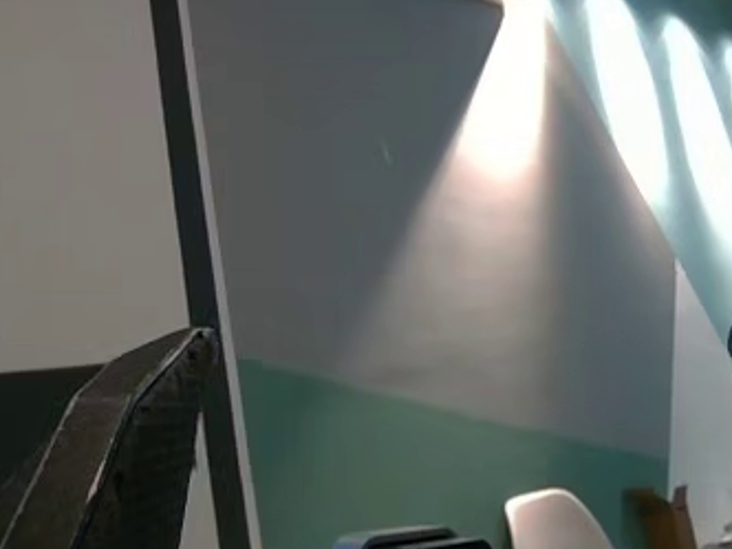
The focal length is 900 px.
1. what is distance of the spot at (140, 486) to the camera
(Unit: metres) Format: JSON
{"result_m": 0.087}
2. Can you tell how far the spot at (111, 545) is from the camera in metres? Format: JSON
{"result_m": 0.080}
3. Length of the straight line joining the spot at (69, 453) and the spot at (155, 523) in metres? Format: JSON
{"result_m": 0.016}
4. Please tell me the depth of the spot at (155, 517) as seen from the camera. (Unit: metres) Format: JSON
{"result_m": 0.093}
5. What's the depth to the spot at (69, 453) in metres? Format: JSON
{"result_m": 0.081}
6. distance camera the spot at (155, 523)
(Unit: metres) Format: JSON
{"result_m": 0.093}
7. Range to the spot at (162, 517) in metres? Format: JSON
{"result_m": 0.095}
